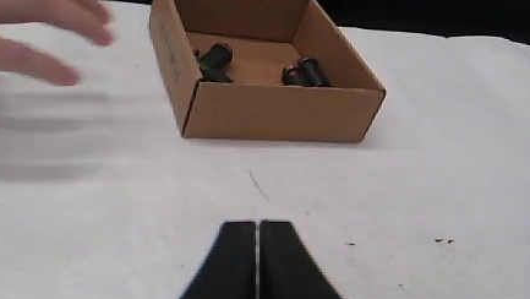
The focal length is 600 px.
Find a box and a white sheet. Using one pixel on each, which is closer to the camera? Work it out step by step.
Box: at (269, 30), depth ≈ 56.1 cm
White sheet: at (38, 219), depth ≈ 32.6 cm
Depths: 32.6 < 56.1
Closer to the camera: white sheet
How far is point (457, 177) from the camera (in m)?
0.474
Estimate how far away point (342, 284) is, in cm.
34.7
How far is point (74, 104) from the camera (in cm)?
41.3
